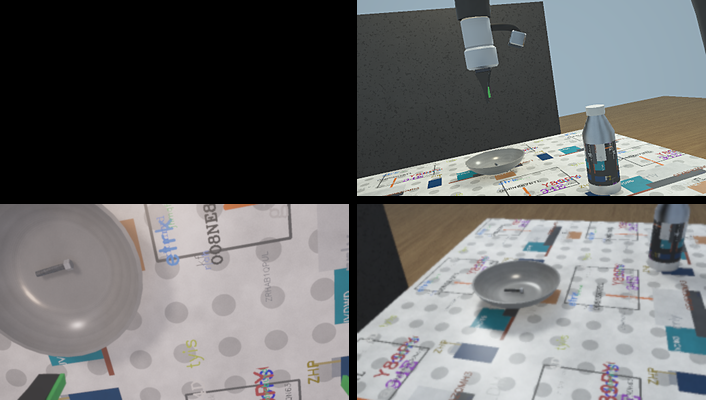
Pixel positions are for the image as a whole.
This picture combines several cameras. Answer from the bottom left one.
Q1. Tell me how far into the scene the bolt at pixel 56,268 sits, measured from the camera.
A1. 259 mm

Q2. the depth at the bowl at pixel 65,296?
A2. 274 mm

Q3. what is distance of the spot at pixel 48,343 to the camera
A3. 270 mm

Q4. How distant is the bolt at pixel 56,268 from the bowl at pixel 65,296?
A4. 27 mm

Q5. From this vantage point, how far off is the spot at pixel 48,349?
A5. 267 mm

